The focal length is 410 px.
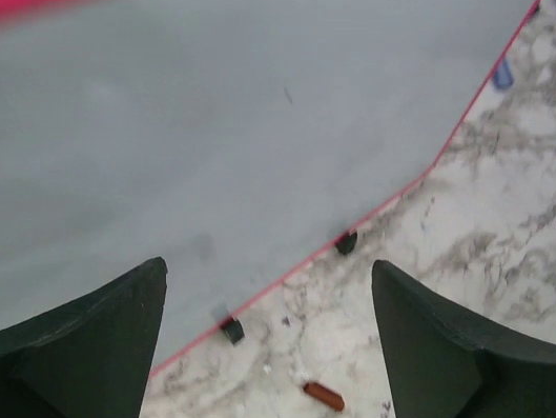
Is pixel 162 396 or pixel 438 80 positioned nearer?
pixel 438 80

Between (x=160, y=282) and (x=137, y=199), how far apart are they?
39 mm

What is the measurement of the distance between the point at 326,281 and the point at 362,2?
0.289m

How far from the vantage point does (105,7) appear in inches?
4.01

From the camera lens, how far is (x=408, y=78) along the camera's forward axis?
247 mm

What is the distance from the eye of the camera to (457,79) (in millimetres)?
300

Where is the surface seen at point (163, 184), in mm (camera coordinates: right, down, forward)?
(-46, -10, 168)

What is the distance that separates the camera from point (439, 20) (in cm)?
22.1

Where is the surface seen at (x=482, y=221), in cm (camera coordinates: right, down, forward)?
(25.1, 1.5, 49.6)

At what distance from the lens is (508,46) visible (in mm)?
312

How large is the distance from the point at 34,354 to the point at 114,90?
0.254ft

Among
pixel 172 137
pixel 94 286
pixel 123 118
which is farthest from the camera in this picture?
pixel 94 286

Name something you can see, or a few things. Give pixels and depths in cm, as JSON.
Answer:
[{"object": "board", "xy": [211, 117], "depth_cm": 15.8}, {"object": "cap", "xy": [325, 395], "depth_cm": 37.6}]

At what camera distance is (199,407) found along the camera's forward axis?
34.7 cm

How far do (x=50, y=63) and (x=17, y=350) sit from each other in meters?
0.070

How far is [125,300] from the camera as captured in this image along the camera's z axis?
0.365 ft

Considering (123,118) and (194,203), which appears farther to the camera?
(194,203)

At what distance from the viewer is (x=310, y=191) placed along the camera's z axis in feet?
0.898
